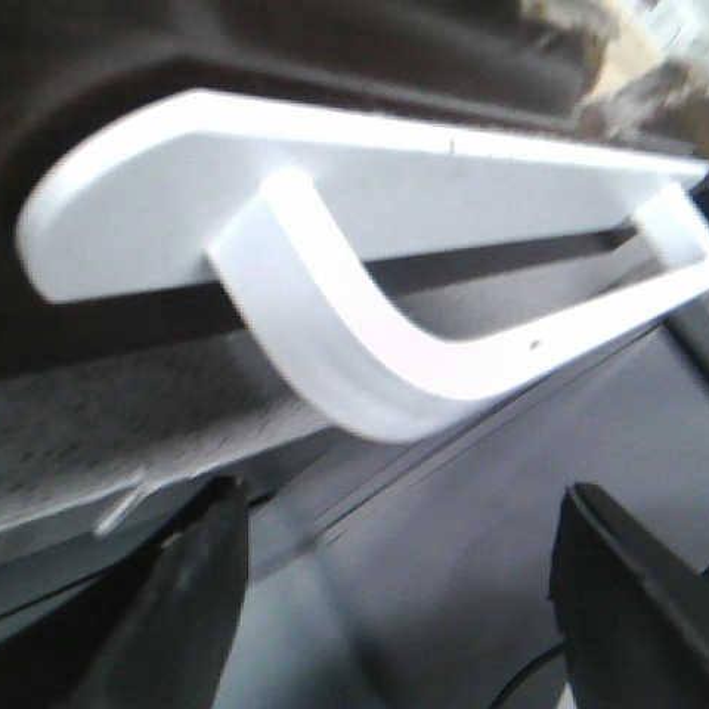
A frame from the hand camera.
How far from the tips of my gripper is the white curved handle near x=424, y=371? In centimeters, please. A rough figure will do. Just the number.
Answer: 5
